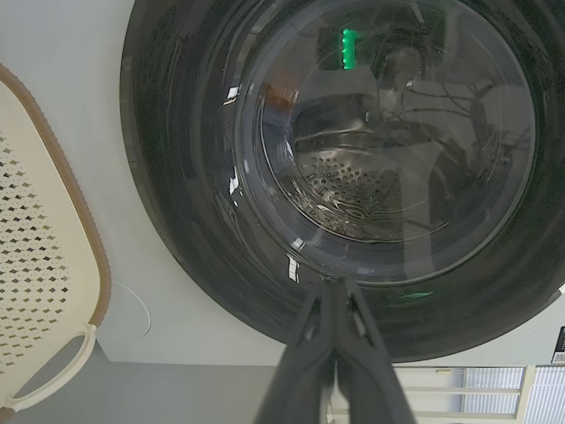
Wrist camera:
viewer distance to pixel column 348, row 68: 35 cm.
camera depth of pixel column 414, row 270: 41 cm.
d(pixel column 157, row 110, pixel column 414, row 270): 31 cm.
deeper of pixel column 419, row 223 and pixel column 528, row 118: Pixel column 419, row 223.
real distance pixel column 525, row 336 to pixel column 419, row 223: 20 cm.
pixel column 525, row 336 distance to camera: 41 cm.
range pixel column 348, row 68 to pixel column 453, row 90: 10 cm.
